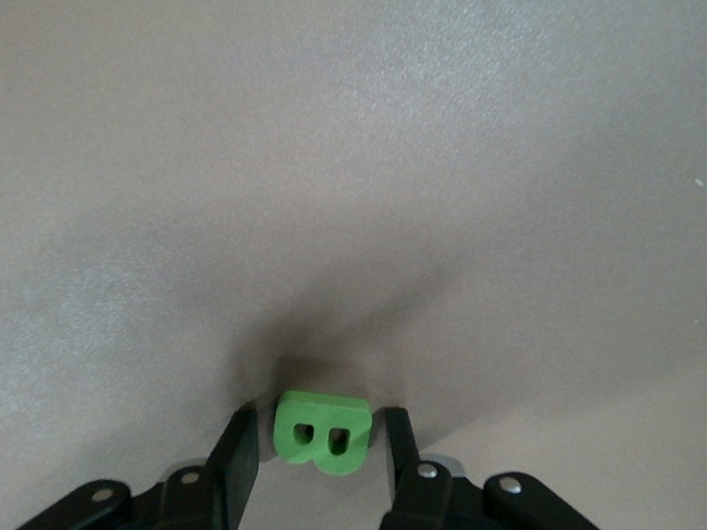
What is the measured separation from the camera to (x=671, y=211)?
0.482 ft

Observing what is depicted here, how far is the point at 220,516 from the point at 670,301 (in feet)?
0.501

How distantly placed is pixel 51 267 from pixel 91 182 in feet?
0.099

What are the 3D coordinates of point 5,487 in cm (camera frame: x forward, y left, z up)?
(15.7, 12.0, -7.7)

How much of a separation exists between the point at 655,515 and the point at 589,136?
139mm

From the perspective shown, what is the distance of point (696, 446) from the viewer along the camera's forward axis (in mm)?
163

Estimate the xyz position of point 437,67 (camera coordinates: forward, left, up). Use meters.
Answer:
(0.137, -0.025, 0.059)

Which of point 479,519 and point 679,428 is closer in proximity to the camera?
point 479,519

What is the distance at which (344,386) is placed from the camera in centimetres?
15.5

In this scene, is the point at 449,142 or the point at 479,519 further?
the point at 449,142

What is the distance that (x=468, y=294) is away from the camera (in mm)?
150

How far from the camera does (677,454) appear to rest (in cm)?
16.3

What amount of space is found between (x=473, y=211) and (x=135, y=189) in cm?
10.5

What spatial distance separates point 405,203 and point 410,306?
34 mm

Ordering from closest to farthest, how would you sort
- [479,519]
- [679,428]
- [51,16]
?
[479,519] → [51,16] → [679,428]

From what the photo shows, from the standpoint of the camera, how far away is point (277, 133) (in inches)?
5.46

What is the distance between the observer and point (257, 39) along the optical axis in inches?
5.26

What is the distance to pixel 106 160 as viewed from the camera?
0.138 m

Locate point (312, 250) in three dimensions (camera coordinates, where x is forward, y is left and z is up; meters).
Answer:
(0.146, 0.013, 0.005)

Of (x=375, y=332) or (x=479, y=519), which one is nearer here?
(x=479, y=519)

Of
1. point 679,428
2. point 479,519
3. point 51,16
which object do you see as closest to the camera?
point 479,519

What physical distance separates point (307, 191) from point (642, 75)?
0.108m

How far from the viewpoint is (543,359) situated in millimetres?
155
